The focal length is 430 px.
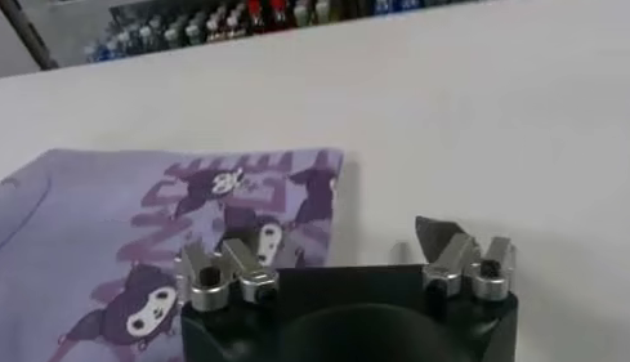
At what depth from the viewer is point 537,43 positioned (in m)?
0.376

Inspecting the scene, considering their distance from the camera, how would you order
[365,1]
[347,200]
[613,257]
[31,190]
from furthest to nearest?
[365,1] → [31,190] → [347,200] → [613,257]

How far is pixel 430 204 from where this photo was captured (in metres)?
0.261

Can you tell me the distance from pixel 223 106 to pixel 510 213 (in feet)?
0.929

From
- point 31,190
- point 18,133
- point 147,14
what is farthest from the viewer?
point 147,14

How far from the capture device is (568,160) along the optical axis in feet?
0.852

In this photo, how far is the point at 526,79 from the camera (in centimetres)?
33.8

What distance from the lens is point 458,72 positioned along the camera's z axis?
1.211 ft

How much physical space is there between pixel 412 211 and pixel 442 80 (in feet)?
0.525

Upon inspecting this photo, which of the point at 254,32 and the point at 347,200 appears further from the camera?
the point at 254,32

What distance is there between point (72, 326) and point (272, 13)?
1.258 meters

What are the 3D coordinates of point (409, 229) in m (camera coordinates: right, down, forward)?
(0.056, 0.029, 0.250)

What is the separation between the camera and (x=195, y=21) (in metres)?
1.442

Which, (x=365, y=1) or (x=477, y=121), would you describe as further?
(x=365, y=1)

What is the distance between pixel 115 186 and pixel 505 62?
1.144 ft

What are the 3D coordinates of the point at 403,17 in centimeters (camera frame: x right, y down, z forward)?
(10.4, -19.1, 48.5)

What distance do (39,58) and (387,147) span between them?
2.415 m

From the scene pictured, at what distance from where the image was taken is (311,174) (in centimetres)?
30.5

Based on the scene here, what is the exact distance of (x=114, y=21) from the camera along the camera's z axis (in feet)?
5.369

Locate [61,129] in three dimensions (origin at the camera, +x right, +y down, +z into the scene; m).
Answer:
(-0.261, -0.054, 0.461)

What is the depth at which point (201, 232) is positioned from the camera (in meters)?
0.287

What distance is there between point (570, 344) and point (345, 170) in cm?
17.2

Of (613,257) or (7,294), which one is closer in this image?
(613,257)
